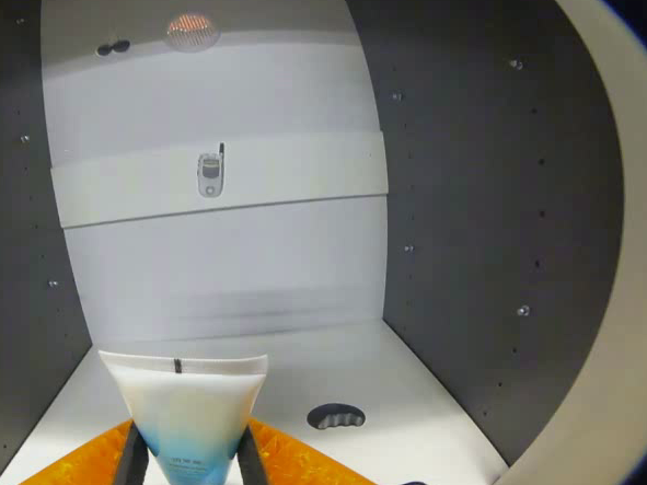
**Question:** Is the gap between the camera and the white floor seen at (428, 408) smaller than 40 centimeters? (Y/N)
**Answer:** Y

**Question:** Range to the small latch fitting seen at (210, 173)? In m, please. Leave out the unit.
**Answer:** 0.36

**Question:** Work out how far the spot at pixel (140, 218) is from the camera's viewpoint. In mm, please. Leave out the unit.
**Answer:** 354

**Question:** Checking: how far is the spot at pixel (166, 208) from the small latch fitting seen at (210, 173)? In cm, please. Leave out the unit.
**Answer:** 7

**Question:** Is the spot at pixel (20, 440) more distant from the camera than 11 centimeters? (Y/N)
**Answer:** Y

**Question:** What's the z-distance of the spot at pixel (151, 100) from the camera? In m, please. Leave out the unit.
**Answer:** 0.33

